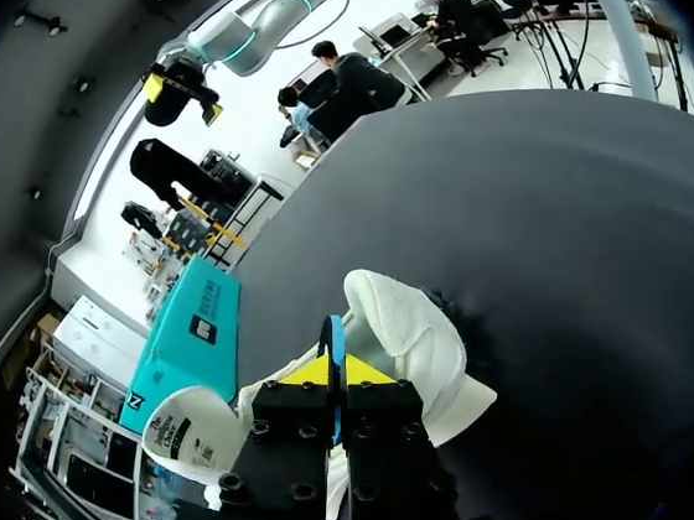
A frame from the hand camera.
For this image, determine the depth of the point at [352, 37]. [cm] Depth: 247.2 centimeters.
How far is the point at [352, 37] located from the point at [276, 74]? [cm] I'd say 113.9 centimeters.
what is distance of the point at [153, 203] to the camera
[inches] I'd say 100.2 inches.
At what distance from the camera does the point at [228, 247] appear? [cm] That's 307.4 centimeters.
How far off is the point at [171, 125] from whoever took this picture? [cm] Around 227.6 centimeters.
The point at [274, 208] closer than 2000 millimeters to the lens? no
